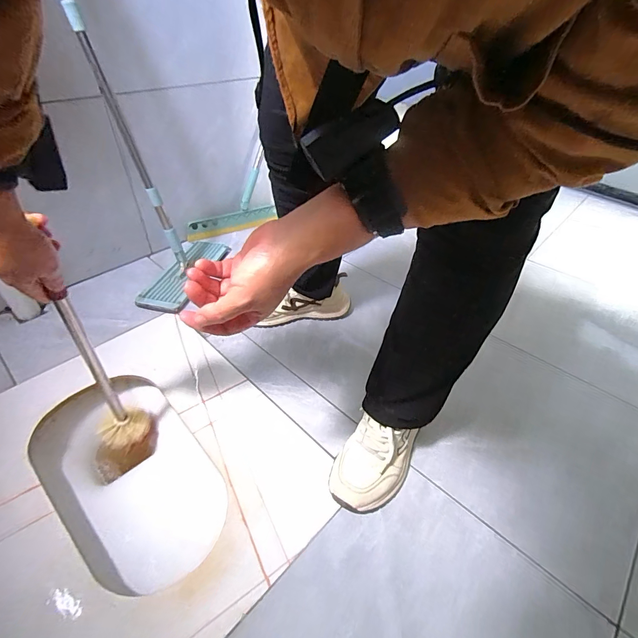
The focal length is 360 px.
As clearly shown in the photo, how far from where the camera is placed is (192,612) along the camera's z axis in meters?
0.46

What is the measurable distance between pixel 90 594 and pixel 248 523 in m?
0.22

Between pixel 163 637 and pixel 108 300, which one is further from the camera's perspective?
pixel 108 300

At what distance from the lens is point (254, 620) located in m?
0.45

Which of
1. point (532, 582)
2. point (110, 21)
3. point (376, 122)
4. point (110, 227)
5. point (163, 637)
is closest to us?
point (376, 122)

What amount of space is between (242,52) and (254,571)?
1.14 meters

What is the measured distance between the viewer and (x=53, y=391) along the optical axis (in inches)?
28.14

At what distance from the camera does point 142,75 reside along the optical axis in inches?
32.97

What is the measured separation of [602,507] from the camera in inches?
22.03

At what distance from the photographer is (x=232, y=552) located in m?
0.51

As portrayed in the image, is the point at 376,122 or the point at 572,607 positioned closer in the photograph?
the point at 376,122

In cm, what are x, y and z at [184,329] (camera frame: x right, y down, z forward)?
(-30.6, 2.5, 82.0)

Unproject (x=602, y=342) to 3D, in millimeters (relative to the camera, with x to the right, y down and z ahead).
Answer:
(708, 58, 901)

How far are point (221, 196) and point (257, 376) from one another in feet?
2.09

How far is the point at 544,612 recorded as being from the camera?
46.1 centimetres

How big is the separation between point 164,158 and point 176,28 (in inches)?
11.27

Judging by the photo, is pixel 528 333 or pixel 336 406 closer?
pixel 336 406

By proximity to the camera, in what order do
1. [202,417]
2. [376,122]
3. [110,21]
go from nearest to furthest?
[376,122] → [202,417] → [110,21]

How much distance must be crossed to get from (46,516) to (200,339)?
0.39m

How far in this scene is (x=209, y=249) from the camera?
107.0cm

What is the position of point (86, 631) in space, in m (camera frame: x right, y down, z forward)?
(-0.292, 0.393, 0.453)

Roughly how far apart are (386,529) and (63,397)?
2.116 feet

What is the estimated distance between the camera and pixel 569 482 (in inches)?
23.33
